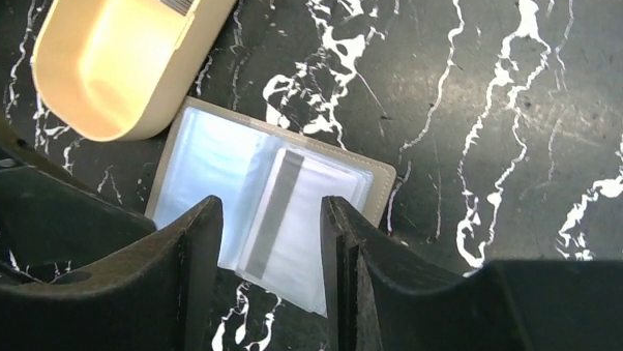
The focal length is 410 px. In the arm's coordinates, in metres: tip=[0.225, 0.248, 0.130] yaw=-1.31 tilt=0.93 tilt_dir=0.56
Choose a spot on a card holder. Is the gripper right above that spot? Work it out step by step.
Card holder: pixel (272, 174)
Spot straight below the gripper: (336, 184)
Error right in the image ≈ -0.041 m
Error up in the image ≈ 0.005 m
Image right, in the arm's axes = (cos(yaw), sin(yaw)) = (cos(-1.31), sin(-1.31)) = (0.258, -0.966)
Image up, in the arm's axes = (-sin(yaw), cos(yaw)) = (0.966, 0.258)
Move = error right × image right + error up × image up = -0.041 × (0.258, -0.966) + 0.005 × (0.966, 0.258) = (-0.006, 0.041) m
New position = tip + move = (0.225, 0.248) + (-0.006, 0.041) = (0.219, 0.289) m
Length of the move = √((-0.006)² + 0.041²) = 0.041 m
Lined up (within 0.02 m)? 0.041 ≥ 0.02, so no
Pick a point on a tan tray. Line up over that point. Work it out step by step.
Tan tray: pixel (118, 59)
Spot straight below the gripper: (336, 184)
Error right in the image ≈ -0.166 m
Error up in the image ≈ 0.087 m
Image right, in the arm's axes = (cos(yaw), sin(yaw)) = (cos(-1.31), sin(-1.31)) = (0.258, -0.966)
Image up, in the arm's axes = (-sin(yaw), cos(yaw)) = (0.966, 0.258)
Move = error right × image right + error up × image up = -0.166 × (0.258, -0.966) + 0.087 × (0.966, 0.258) = (0.041, 0.183) m
New position = tip + move = (0.225, 0.248) + (0.041, 0.183) = (0.266, 0.431) m
Length of the move = √(0.041² + 0.183²) = 0.188 m
Lined up to begin with (within 0.02 m)? 0.188 ≥ 0.02, so no
